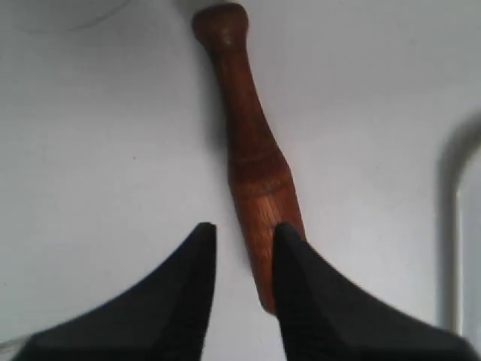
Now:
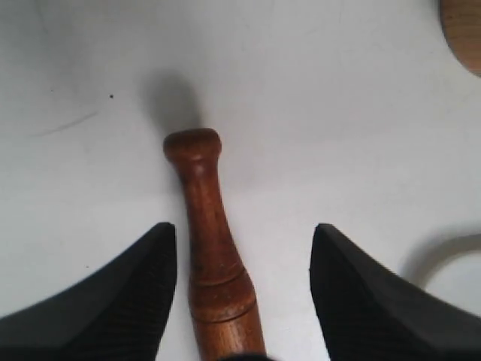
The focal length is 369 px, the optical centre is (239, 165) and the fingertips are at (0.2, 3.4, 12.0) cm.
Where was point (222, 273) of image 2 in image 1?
[257, 149]
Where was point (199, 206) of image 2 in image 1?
[231, 85]
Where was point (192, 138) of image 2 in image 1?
[219, 10]
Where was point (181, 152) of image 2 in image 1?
[209, 26]
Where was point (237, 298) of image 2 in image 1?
[274, 173]
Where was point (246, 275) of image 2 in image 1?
[281, 154]
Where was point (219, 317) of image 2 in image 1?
[257, 191]
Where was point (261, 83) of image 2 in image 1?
out of view
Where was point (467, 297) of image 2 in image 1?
out of view
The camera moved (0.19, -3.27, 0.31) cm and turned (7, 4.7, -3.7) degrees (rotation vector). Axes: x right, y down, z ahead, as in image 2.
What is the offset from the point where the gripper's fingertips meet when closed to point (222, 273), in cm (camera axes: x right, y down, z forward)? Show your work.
Same point in image 1: (257, 149)
Lens distortion: small
Without the rotation = (257, 149) rotated by (-7, -4.7, 3.7) degrees = (226, 194)
Parallax in y = 194 - 273 = -79 px
Pixels from centre = 194 - 165 = 29 px
Depth = (focal length × move down - pixels from centre × move ahead) / parallax = (369 × (-3.27) - 29 × 0.31) / (-79) = (-1206.63 - 8.99) / (-79) = -1215.62 / (-79) = 15.4 cm
Right of the camera = (x - centre x) × depth / focal length = (222 - 239) × 15.4 / 369 = -0.7 cm
Down from the camera = (y - centre y) × depth / focal length = (273 - 165) × 15.4 / 369 = 4.5 cm
From the fingertips = (right, down, depth) - fingertips = (-0.7, 4.5, 15.4) - (0.2, 3.4, 12.0) = (-0.9, 1.1, 3.4) cm
Is that point where the fingertips would close? no
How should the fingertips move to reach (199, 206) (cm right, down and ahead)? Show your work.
Same point in image 1: (231, 85)
Lens distortion: small
Without the rotation = (231, 85) rotated by (-7, -4.7, 3.7) degrees = (205, 130)
Parallax in y = 130 - 206 = -76 px
Pixels from centre = 130 - 165 = -35 px
Depth = (focal length × move down - pixels from centre × move ahead) / parallax = (369 × (-3.27) - (-35) × 0.31) / (-76) = (-1206.63 - (-10.85)) / (-76) = -1195.78 / (-76) = 15.7 cm
Right of the camera = (x - centre x) × depth / focal length = (199 - 239) × 15.7 / 369 = -1.7 cm
Down from the camera = (y - centre y) × depth / focal length = (206 - 165) × 15.7 / 369 = 1.7 cm
From the fingertips = (right, down, depth) - fingertips = (-1.7, 1.7, 15.7) - (0.2, 3.4, 12.0) = (-1.9, -1.7, 3.7) cm
Is that point where the fingertips would close? no
